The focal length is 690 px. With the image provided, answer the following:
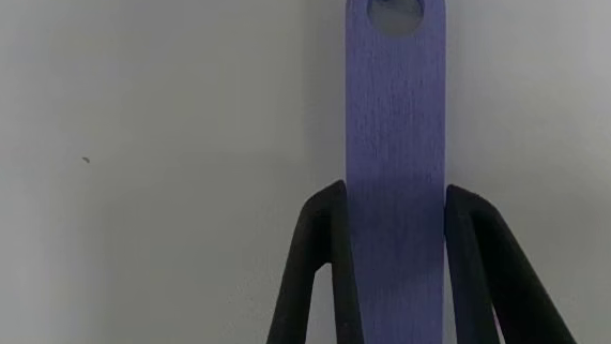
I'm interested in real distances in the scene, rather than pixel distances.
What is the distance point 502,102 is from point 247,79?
0.049 m

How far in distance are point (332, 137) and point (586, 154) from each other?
49mm

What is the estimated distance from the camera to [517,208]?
130 millimetres

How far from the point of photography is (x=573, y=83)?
0.424 ft

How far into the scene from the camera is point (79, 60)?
5.49 inches

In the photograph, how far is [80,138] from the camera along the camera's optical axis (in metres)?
0.139

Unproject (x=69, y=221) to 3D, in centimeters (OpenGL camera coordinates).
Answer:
(-4.6, -1.0, -13.9)

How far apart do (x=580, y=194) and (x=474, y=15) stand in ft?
0.129

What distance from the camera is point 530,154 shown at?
13.0 cm

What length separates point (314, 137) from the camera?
0.134 metres

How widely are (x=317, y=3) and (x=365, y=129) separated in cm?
3.1

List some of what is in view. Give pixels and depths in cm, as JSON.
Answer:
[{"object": "lilac bar", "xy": [397, 126], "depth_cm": 11.7}]

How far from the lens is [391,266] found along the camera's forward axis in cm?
11.9

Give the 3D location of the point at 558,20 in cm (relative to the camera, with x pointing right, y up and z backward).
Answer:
(4.8, 2.8, -13.0)

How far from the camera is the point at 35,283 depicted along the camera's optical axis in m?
0.139
